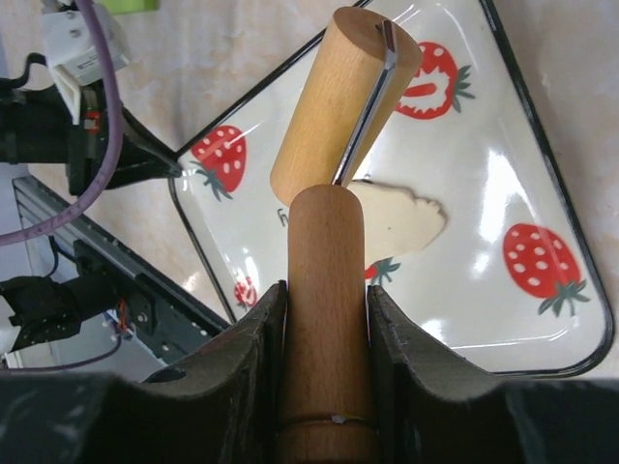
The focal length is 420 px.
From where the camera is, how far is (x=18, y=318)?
519 millimetres

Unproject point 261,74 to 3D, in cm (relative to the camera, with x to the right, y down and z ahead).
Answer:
(-3.8, -12.8, 34.5)

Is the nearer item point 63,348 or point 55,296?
point 55,296

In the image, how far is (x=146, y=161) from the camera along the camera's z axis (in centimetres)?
40.4

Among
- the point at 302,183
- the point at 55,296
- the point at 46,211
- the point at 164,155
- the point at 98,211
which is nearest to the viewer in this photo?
the point at 302,183

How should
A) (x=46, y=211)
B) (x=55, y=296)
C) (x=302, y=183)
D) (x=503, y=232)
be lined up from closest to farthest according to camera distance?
(x=302, y=183), (x=503, y=232), (x=55, y=296), (x=46, y=211)

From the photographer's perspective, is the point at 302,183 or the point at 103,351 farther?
the point at 103,351

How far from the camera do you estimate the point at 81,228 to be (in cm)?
67.8

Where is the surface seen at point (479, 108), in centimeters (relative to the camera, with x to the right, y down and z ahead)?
(10.3, -7.5, 24.5)

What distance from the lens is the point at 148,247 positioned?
560 mm

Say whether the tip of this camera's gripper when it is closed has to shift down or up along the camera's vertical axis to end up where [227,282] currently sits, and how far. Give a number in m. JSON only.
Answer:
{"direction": "down", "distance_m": 0.034}

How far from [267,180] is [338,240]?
246mm

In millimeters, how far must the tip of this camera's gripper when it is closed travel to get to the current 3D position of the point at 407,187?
164

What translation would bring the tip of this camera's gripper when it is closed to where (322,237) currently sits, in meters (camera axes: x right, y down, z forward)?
(-0.003, -0.020, -0.008)

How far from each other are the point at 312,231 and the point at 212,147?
29.4 centimetres

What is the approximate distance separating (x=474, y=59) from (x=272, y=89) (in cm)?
16.2

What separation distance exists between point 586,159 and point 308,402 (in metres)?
0.209

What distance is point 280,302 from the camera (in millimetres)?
123

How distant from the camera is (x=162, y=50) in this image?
1.355 ft

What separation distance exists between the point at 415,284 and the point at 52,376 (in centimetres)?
29.7

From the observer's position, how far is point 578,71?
20.9 centimetres

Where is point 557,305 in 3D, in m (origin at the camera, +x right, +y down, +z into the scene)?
(0.159, 0.047, 0.254)

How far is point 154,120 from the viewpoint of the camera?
0.459m

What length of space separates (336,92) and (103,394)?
0.151 meters

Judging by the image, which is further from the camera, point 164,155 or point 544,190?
point 164,155

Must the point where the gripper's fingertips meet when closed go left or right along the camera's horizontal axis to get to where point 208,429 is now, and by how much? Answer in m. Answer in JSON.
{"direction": "left", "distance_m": 0.020}

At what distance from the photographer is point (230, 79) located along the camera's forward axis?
1.209 ft
